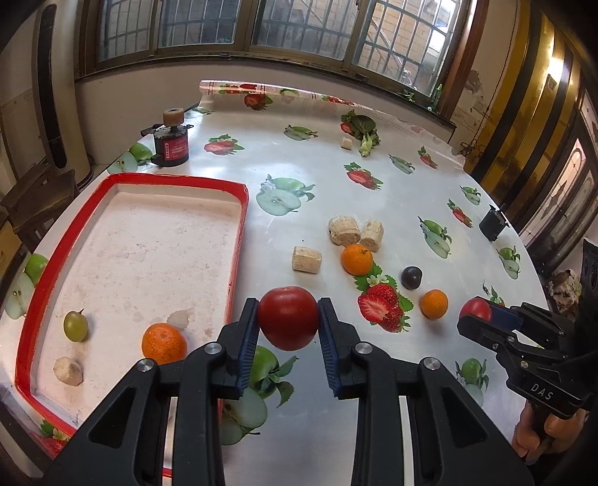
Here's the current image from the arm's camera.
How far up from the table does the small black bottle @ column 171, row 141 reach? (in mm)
It's 84 mm tall.
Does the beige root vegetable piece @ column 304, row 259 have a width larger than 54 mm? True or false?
False.
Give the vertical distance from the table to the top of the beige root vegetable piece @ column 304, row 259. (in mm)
It reaches 23 mm.
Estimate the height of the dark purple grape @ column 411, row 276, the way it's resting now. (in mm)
It's 22 mm tall.
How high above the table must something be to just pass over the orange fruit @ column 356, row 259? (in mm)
It reaches 29 mm.
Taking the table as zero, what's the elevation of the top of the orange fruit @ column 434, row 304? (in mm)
It reaches 27 mm.
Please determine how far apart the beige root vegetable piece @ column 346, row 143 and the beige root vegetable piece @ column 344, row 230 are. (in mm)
Around 308 mm, point to point.
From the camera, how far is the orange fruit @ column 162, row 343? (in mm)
The camera is 135 mm from the orange fruit @ column 162, row 343.
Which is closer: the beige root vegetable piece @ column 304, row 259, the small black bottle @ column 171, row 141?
The beige root vegetable piece.
